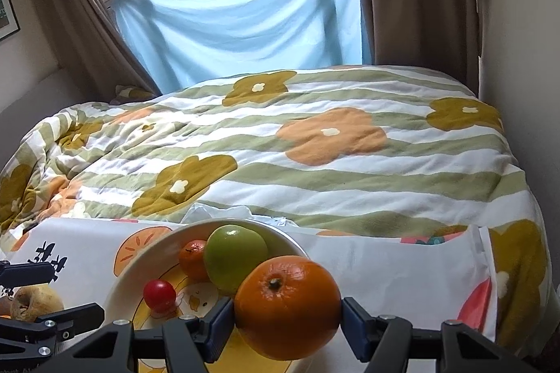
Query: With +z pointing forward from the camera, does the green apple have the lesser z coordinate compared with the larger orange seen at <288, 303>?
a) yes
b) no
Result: b) no
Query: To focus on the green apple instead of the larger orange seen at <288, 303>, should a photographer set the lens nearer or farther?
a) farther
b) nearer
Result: a) farther
